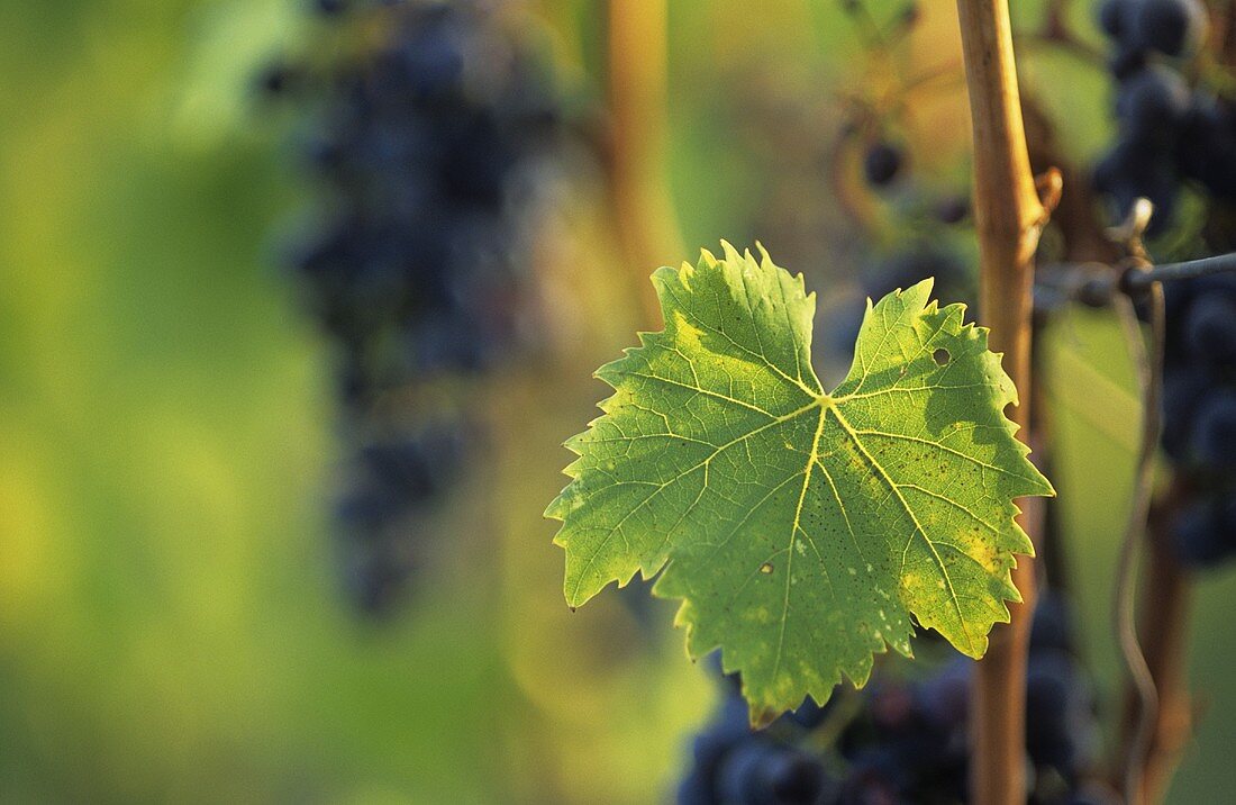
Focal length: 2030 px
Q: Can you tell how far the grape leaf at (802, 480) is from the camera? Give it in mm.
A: It's roughly 433 millimeters from the lens.
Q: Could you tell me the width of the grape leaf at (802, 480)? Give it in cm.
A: My estimate is 10.0 centimeters.
